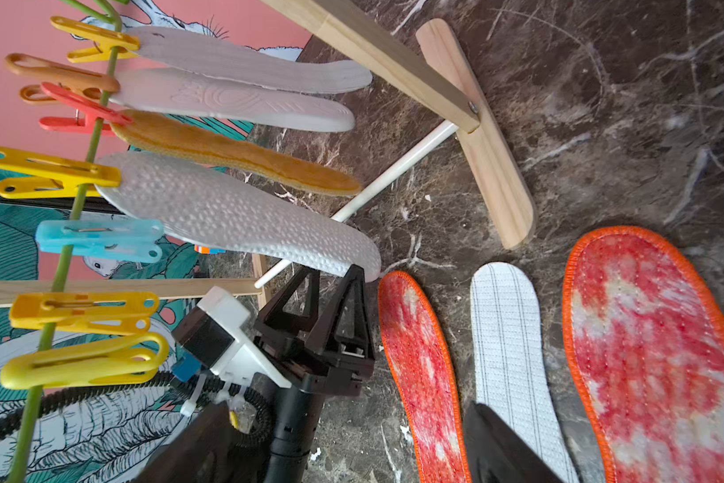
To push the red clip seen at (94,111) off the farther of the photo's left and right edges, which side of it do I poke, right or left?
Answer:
left
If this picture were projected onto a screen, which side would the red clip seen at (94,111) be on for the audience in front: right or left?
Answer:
left
